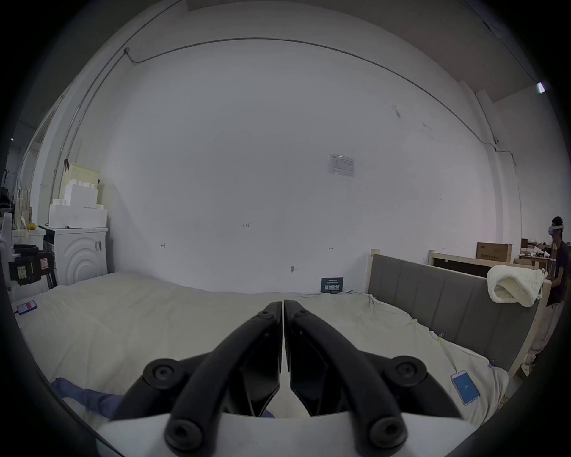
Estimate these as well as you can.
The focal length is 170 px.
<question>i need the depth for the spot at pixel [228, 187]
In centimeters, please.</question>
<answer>110.9 centimeters</answer>
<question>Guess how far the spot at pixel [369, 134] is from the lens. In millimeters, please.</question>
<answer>1233 millimeters</answer>
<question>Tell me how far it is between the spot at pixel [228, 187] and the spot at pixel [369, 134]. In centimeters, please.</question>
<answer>127.3 centimeters</answer>
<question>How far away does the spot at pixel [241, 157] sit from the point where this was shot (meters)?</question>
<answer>1.118 meters</answer>
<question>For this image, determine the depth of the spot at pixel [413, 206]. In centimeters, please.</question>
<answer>129.0 centimeters</answer>
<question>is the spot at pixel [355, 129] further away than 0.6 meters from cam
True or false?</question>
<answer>true</answer>
